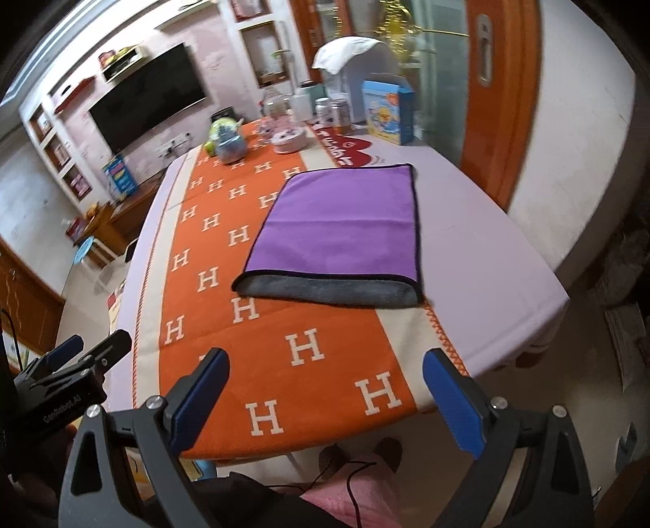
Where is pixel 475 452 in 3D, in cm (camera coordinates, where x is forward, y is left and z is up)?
(5.8, -5.2, -6.0)

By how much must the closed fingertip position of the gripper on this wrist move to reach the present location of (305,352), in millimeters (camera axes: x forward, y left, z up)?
(196, 29, -62)

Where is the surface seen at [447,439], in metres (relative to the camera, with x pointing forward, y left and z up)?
(0.767, -0.496, -0.650)

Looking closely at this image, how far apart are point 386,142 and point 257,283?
52.2 centimetres

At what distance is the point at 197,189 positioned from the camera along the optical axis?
662 millimetres

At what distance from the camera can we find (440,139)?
708mm

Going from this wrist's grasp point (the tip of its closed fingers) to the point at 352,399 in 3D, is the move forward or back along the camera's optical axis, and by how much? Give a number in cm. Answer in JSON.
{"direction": "forward", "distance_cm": 14.9}

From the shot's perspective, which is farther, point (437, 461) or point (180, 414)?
point (437, 461)

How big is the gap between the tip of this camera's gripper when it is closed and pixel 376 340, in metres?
0.203

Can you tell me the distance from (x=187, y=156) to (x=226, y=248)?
762 mm

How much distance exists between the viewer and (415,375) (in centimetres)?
27.8

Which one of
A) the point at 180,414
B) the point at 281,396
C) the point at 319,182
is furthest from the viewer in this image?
the point at 319,182

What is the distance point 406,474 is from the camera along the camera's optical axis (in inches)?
28.35

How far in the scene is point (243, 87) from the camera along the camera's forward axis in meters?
1.629

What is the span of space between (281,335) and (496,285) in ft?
1.105

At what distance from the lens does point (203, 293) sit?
1.372 feet

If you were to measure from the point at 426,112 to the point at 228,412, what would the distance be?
1.028 meters

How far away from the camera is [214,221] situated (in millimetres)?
536

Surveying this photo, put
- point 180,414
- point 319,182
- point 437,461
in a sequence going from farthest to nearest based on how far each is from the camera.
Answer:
point 437,461 > point 319,182 > point 180,414

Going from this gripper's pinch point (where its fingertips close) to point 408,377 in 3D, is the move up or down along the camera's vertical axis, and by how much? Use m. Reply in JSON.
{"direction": "down", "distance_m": 0.086}

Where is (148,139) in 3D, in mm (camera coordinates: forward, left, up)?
(1662, 1726, 1362)

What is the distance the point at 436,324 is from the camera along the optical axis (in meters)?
0.309

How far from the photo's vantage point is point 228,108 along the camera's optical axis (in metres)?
1.661

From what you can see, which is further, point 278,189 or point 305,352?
point 278,189

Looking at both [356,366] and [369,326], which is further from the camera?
[369,326]

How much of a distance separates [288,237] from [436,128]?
2.350ft

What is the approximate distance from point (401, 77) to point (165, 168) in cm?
244.4
